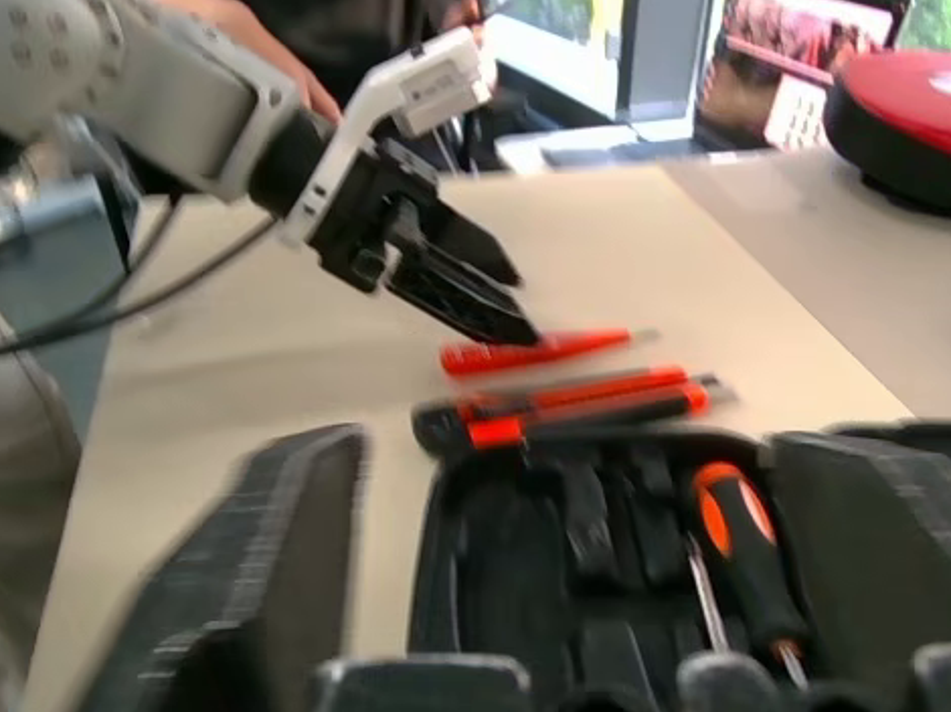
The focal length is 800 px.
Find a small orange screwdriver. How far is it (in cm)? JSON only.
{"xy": [735, 518], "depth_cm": 28.1}
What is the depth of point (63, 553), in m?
0.303
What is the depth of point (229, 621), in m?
0.064
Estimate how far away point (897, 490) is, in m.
0.077
